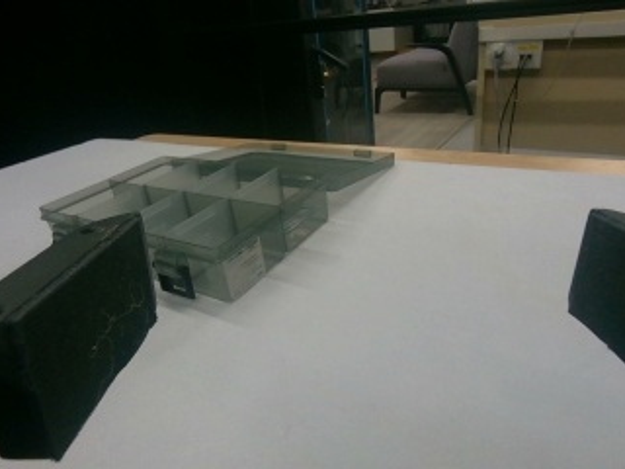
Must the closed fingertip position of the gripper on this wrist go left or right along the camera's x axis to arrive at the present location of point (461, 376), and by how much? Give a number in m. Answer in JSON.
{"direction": "right", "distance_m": 0.056}

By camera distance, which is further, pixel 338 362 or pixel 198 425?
pixel 338 362

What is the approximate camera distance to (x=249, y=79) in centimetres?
146.5

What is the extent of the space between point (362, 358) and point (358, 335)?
1.8 cm

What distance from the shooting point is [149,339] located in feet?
0.826

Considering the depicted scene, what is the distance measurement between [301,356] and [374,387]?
43 mm

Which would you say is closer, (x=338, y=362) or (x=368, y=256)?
(x=338, y=362)

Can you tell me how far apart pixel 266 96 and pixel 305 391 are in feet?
4.842

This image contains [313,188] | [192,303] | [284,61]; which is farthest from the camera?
[284,61]

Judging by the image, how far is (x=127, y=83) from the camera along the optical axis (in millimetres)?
1085

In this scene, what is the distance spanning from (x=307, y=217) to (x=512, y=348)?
0.174 meters

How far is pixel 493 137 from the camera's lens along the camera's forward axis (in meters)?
1.473

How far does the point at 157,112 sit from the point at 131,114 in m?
0.079

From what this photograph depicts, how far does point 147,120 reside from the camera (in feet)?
3.759

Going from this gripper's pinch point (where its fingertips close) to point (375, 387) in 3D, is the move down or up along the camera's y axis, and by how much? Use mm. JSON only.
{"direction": "down", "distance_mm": 65}

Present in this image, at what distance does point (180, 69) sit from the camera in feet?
3.997

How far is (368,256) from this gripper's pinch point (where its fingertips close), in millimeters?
190

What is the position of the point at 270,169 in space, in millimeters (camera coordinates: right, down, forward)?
(-35, -56, 364)

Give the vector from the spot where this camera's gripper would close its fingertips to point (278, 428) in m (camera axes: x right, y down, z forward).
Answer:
(-0.029, 0.078, 0.073)

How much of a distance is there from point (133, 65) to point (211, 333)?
1.049 meters

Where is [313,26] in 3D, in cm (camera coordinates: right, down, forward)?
(0.4, -51.8, 105.4)

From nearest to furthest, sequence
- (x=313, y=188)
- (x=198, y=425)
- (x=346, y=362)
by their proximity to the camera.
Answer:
(x=198, y=425) < (x=346, y=362) < (x=313, y=188)

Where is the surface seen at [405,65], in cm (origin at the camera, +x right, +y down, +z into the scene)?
(71.1, -128.9, 320.2)

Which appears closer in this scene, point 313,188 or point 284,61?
point 313,188

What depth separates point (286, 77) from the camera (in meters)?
1.582

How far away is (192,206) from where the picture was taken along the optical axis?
34.5cm

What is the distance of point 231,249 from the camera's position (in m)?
0.256
